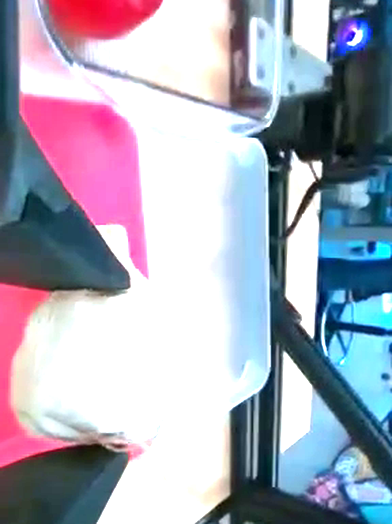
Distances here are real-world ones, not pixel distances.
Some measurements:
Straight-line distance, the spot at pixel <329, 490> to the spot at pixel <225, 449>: 2716mm.
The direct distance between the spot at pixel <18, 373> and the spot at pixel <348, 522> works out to 393mm.
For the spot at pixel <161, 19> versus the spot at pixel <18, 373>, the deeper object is the spot at pixel <161, 19>.
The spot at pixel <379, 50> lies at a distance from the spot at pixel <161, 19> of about 150mm.
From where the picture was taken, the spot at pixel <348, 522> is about 375mm away.
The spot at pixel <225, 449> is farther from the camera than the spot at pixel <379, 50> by 112mm.
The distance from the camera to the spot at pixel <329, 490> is 2673mm.
